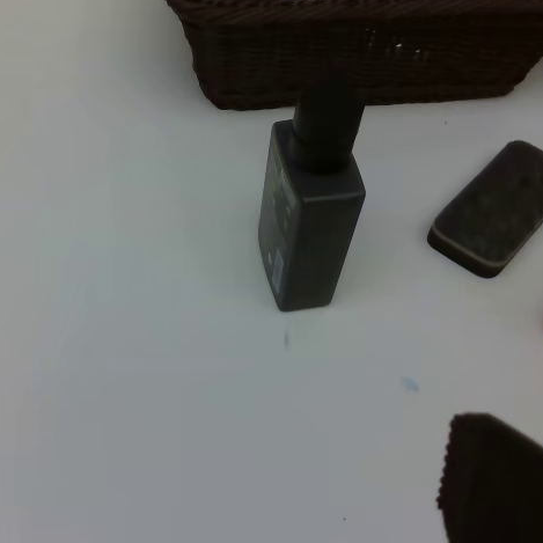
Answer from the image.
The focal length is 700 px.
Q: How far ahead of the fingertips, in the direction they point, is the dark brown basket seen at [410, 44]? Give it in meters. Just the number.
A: 0.384
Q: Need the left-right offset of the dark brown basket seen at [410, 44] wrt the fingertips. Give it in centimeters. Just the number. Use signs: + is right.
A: +14.5
